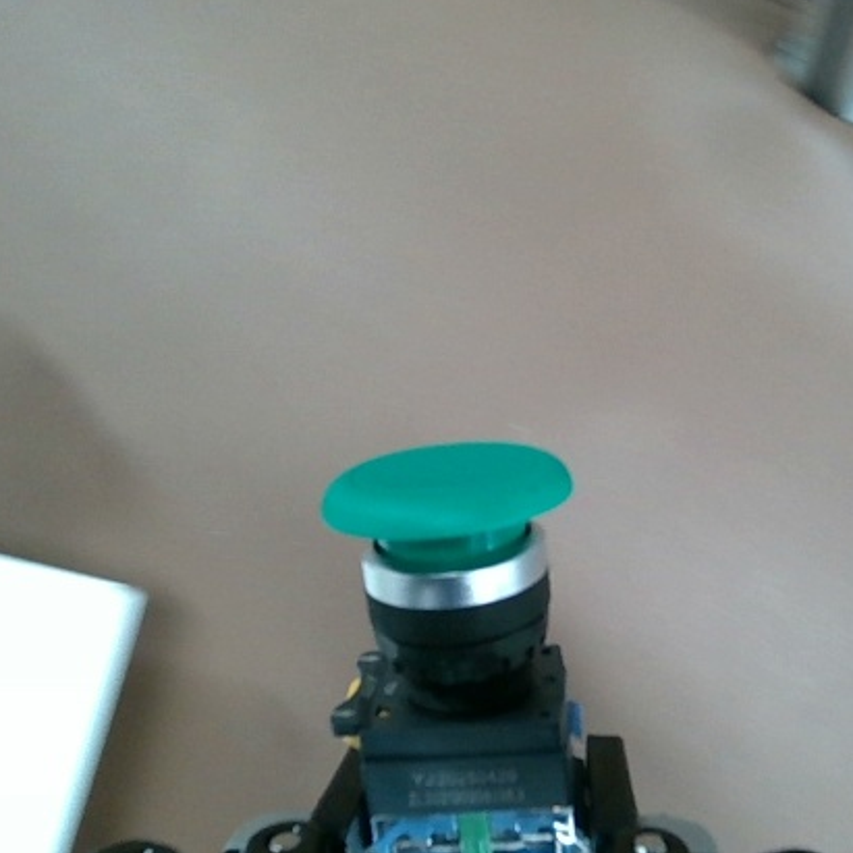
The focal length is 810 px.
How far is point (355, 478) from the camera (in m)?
0.130
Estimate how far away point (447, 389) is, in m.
0.408
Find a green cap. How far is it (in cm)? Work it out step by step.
Pixel: (447, 494)
Edge pixels: (322, 513), (560, 502)
Size in the image = √((560 − 322)² + (513 − 502)²) = 238 px
Actual size ≈ 3.6 cm
Distance from the camera = focal length × actual size ÷ size in the image = 810 × 3.6 ÷ 238 = 12.3 cm
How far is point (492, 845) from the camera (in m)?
0.125
